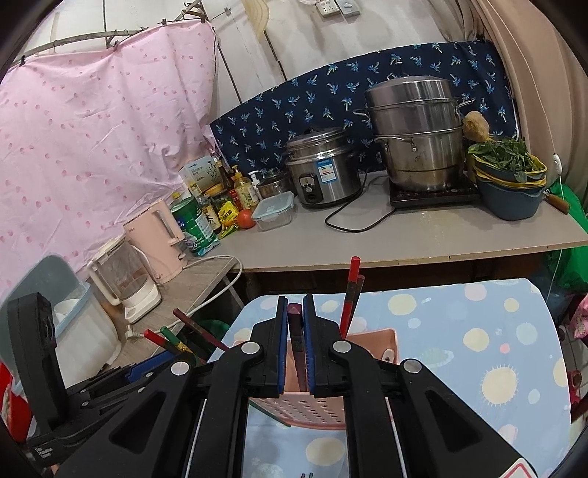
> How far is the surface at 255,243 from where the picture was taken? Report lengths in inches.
29.6 inches.
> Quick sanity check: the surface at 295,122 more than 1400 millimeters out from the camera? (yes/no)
No.
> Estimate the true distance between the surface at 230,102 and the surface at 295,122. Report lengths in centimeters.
45.0 centimeters.
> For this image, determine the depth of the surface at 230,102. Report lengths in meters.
1.041 meters.
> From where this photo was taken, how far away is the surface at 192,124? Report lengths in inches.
36.2 inches.
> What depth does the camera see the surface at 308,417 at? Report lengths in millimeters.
223 millimeters.
